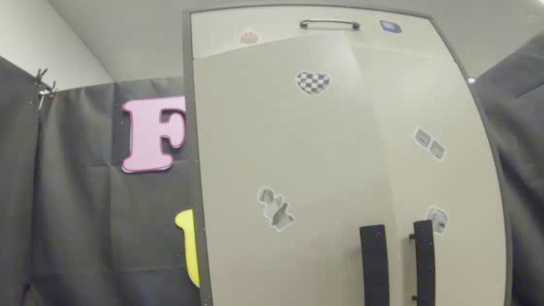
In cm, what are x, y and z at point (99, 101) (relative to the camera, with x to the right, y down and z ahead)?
(-67.5, -27.2, 110.6)

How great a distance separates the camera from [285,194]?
0.435 metres

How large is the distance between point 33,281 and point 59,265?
11.3 centimetres

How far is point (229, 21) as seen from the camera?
1.924ft

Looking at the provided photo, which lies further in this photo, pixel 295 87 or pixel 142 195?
pixel 142 195

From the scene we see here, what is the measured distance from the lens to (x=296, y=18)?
1.928 feet

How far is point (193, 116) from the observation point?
1.621ft

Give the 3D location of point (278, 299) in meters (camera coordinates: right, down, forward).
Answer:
(0.015, 0.228, 0.383)

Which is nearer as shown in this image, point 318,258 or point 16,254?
point 318,258

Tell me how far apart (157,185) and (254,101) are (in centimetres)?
67.8

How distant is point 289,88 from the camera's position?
495mm

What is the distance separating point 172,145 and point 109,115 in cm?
30.1

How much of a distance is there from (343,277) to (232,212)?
19.1 cm

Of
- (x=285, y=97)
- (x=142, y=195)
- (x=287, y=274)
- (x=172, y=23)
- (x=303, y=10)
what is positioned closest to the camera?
(x=287, y=274)

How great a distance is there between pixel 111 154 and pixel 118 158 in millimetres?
33

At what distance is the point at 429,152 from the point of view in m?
0.470

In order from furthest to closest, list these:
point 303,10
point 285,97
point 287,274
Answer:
point 303,10, point 285,97, point 287,274

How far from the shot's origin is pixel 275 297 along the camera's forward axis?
38.4 centimetres

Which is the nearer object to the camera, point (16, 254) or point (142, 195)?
point (16, 254)

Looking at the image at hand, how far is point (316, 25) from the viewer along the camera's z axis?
58.2cm

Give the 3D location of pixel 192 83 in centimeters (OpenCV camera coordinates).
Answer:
(-13.2, -14.2, 51.7)

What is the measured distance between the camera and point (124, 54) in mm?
2430

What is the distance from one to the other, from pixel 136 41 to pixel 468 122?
255.9 centimetres
